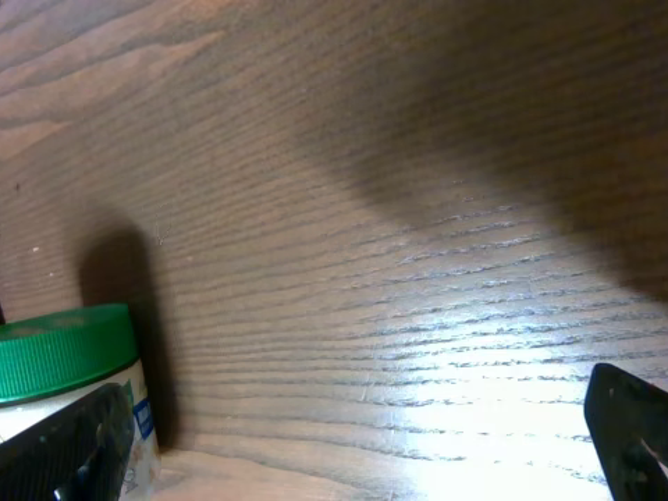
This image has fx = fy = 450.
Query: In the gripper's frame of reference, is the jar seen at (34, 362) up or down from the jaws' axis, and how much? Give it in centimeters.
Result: Down 3.7 cm
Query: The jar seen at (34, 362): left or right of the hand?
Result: Left
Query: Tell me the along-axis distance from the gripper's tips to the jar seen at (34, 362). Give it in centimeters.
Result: ~6.2 cm
